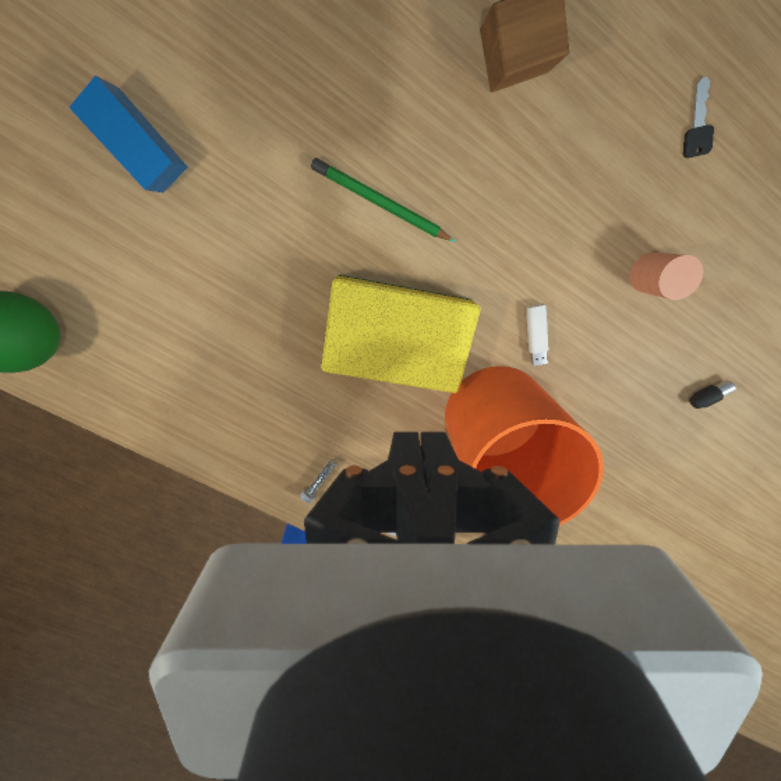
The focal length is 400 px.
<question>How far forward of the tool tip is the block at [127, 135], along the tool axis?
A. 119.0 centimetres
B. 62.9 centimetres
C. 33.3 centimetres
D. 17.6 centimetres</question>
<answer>D.</answer>
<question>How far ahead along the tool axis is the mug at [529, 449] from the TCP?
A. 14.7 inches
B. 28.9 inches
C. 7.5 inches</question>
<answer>C.</answer>
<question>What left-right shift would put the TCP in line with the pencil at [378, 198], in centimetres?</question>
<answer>1.9 centimetres to the left</answer>
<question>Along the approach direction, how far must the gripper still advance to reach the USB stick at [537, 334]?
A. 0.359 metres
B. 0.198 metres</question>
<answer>B.</answer>
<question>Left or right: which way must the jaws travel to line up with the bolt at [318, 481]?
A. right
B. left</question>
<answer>B.</answer>
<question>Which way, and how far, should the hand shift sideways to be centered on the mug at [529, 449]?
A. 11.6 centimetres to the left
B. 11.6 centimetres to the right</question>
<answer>B.</answer>
